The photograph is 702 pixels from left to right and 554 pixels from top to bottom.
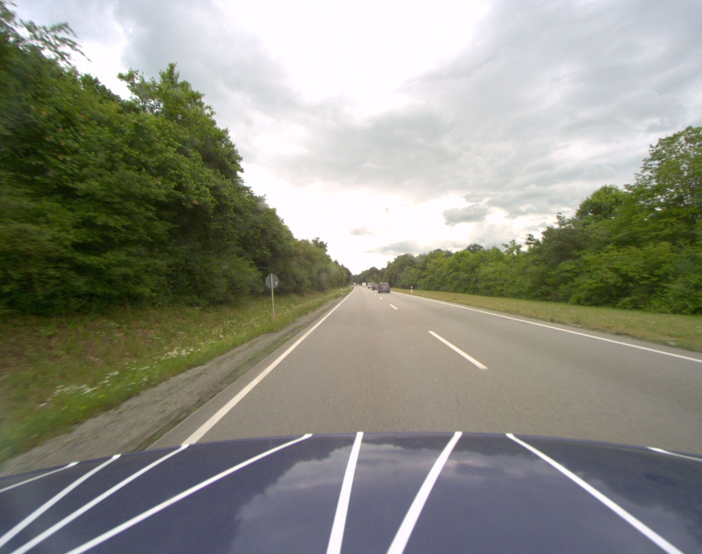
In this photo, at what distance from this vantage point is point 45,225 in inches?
265

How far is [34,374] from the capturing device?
5419mm

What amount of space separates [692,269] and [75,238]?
1075 inches

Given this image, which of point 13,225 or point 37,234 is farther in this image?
point 13,225

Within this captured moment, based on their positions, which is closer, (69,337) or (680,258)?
(69,337)

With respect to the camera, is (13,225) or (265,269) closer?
(13,225)

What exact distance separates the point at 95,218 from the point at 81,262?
3.65 feet

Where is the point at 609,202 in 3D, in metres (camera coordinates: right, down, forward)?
(24.36, -6.96, 26.81)

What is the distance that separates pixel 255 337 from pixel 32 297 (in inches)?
208

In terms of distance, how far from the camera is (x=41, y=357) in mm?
5873

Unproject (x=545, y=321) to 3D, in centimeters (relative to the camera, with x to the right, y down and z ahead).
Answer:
(738, 170, 1072)

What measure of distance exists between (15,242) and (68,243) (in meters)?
0.83

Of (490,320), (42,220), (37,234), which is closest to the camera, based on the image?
(37,234)

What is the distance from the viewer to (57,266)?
7.13m

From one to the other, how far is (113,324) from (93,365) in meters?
2.23

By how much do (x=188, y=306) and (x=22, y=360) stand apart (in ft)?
21.9

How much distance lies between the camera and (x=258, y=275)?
18.1m

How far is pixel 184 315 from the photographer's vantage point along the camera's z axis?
37.7ft

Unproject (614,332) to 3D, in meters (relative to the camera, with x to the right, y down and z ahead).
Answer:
(7.92, 1.68, 8.39)

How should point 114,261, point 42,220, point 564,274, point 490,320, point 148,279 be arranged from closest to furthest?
point 42,220, point 114,261, point 148,279, point 490,320, point 564,274

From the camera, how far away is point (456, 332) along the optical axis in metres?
9.33

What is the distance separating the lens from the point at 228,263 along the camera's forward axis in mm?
14944

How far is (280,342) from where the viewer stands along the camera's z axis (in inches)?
350
